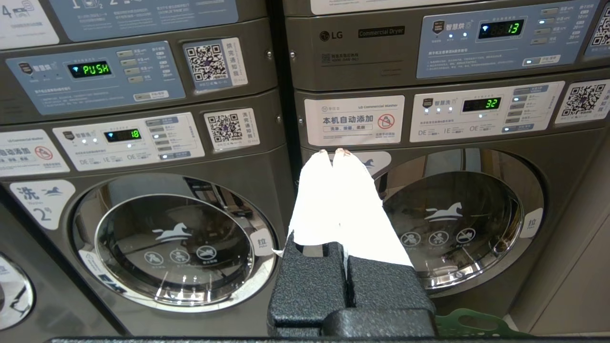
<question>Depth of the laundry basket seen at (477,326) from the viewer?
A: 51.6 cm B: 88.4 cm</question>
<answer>B</answer>
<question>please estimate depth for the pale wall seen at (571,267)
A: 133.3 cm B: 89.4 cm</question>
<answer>B</answer>
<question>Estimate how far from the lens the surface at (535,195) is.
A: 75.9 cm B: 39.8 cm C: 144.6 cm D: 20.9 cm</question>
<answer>A</answer>
